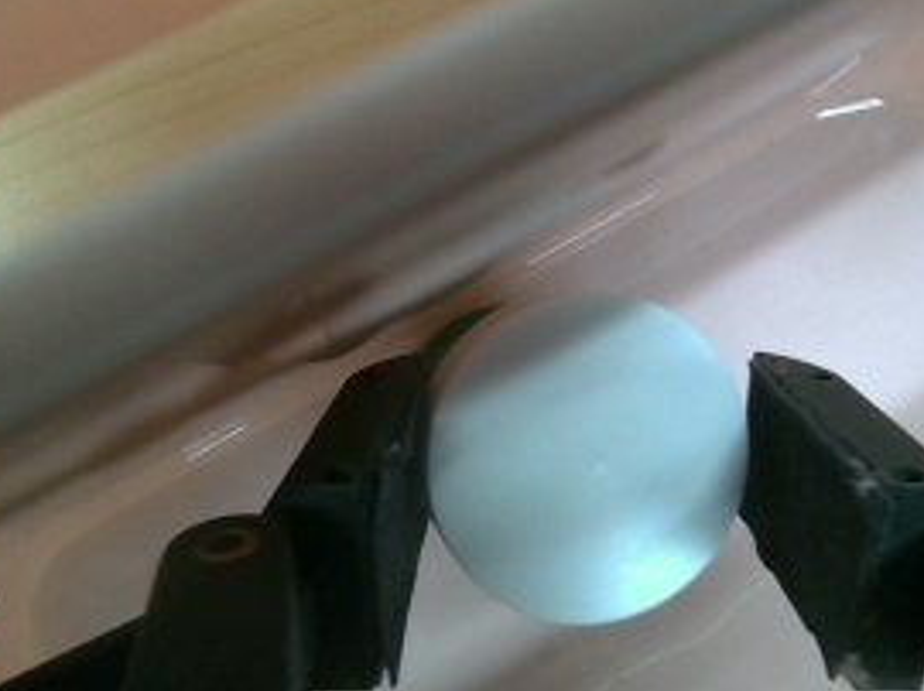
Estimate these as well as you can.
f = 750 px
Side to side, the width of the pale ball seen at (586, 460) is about 3.2 centimetres.
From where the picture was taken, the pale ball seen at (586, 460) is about 7.2 centimetres away.
